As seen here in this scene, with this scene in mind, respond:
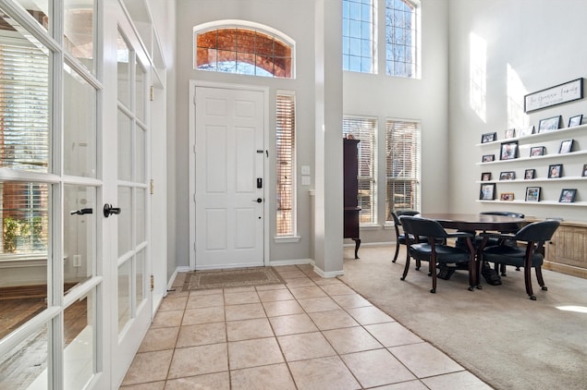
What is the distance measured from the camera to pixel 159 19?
107 inches

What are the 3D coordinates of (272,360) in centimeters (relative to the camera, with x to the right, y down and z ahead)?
(-13, 105, 190)

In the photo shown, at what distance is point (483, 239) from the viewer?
3196 mm

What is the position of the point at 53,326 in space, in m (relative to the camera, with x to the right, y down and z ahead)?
(-0.76, 0.42, 0.94)

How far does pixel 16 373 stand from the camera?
31.0 inches

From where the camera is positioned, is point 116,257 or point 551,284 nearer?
point 116,257

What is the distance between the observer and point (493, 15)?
17.1 ft

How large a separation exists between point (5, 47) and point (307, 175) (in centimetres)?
393

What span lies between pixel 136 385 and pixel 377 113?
18.1ft

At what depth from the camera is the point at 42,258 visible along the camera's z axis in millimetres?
891

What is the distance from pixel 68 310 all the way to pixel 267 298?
2143 mm

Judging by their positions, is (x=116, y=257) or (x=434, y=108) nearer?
(x=116, y=257)

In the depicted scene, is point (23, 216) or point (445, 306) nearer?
point (23, 216)

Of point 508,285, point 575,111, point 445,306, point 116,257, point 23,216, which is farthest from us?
point 575,111

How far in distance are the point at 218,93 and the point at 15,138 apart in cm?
364

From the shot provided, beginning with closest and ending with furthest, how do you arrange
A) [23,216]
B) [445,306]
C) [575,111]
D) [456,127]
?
1. [23,216]
2. [445,306]
3. [575,111]
4. [456,127]

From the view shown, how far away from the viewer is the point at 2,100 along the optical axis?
0.73m

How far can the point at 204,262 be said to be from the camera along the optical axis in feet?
13.5

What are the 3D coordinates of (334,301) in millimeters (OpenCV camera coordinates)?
(398, 1045, 2927)

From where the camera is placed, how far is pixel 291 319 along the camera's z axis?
2.52 metres

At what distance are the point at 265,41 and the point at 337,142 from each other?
2139mm

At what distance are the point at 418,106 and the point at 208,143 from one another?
169 inches

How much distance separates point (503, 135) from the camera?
5.06 m
